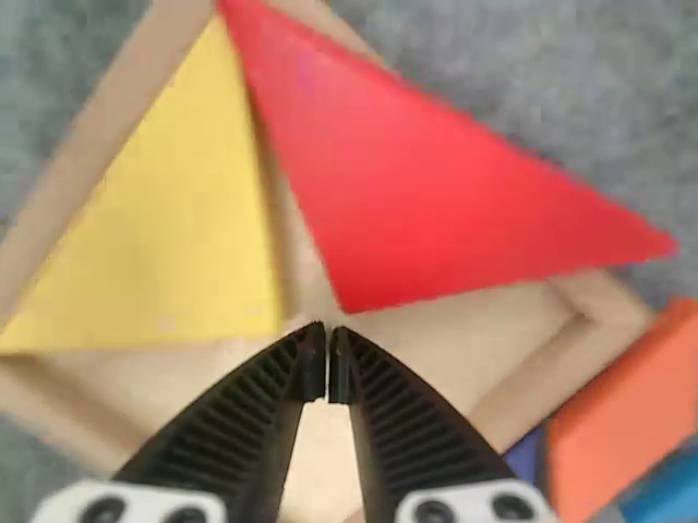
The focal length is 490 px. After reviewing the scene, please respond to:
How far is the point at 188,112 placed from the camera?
3.77 inches

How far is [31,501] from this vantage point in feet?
0.452

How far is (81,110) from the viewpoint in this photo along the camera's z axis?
10.4 cm

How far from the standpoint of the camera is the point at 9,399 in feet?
0.384

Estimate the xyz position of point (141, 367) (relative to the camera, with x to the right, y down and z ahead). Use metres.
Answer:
(-0.054, 0.026, 0.122)

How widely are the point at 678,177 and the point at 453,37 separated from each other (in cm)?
5.9

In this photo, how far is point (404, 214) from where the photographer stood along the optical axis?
0.322 ft

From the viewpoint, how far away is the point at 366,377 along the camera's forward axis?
0.105 meters

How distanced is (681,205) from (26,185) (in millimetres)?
146

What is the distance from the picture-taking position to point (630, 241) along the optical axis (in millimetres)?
90

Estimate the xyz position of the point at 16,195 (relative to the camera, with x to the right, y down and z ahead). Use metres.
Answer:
(-0.077, -0.015, 0.110)

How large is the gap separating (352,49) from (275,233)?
4.1cm

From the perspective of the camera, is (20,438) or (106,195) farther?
(20,438)

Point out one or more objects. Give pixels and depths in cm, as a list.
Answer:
- yellow triangle (164, 239): 10.4 cm
- red triangle (425, 218): 9.8 cm
- tray (593, 316): 11.0 cm

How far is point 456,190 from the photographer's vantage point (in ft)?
0.309

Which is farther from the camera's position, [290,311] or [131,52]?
[290,311]

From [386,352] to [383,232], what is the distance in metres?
0.027
